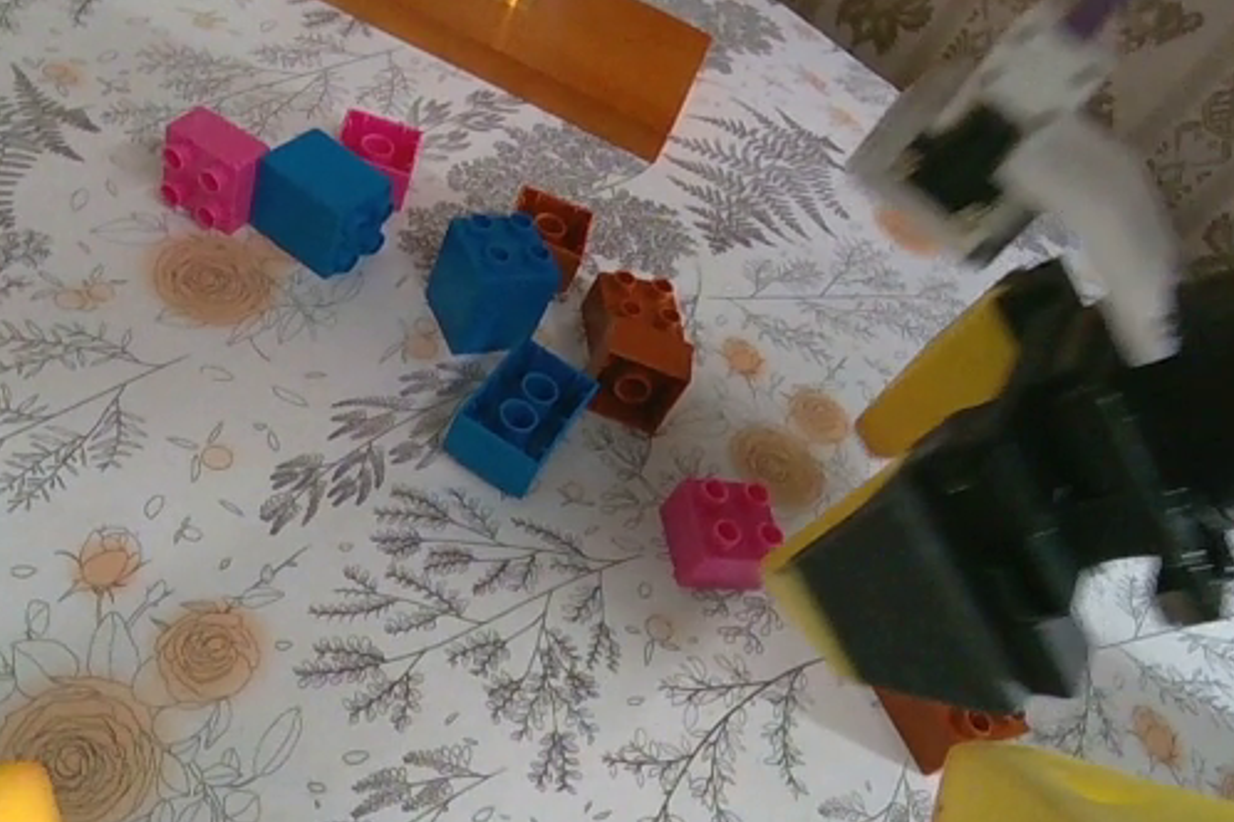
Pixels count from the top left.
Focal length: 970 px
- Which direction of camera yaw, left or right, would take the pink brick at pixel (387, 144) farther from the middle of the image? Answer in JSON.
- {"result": "right"}
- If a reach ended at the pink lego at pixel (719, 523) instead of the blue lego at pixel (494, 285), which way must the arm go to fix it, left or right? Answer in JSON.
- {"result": "left"}
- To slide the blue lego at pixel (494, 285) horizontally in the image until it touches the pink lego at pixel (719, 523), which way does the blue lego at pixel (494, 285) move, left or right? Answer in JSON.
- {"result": "right"}
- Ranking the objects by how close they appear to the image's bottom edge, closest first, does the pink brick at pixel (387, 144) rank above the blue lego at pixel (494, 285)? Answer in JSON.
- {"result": "no"}
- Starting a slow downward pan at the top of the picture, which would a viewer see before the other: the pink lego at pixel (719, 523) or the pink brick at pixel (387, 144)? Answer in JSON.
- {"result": "the pink brick"}
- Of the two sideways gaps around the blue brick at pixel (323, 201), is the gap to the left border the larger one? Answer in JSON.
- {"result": "no"}
